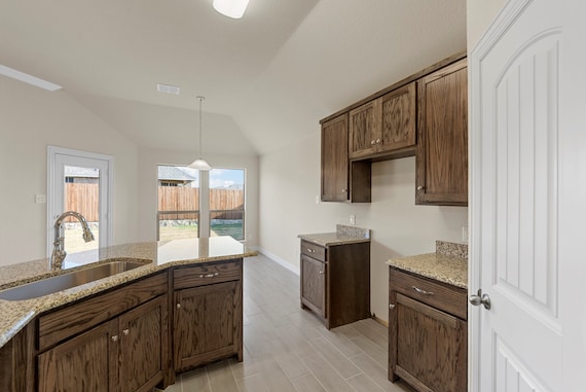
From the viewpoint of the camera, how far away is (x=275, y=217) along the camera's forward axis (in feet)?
17.8

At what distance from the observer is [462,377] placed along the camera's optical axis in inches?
58.0

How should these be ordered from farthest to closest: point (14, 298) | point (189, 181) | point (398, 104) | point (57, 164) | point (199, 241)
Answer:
point (189, 181) > point (57, 164) > point (199, 241) > point (398, 104) > point (14, 298)

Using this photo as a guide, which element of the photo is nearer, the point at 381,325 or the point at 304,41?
the point at 304,41

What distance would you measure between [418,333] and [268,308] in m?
1.91

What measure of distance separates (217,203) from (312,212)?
9.31ft

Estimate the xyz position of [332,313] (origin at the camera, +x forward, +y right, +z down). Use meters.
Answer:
(2.71, 0.42, 1.26)

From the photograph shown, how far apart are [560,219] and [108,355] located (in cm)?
211

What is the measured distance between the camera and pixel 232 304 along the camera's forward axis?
2046 millimetres

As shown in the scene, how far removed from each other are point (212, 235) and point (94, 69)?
12.7 feet

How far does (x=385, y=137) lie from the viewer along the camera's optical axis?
2284 mm

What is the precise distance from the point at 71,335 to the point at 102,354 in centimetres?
25

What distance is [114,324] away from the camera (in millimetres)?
1439

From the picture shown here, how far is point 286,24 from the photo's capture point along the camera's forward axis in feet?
6.94

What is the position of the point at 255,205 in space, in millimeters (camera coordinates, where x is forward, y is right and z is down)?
(6275, -950, 231)

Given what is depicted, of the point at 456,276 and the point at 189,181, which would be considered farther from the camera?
the point at 189,181

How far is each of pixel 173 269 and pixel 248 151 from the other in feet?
14.8

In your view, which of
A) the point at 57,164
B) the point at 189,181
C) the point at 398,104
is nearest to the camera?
the point at 398,104

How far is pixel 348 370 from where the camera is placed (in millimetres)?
2059

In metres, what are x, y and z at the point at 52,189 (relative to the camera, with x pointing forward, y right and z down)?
(3.48, -3.38, -0.09)

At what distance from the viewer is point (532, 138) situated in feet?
2.75

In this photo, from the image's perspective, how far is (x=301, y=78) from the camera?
288cm
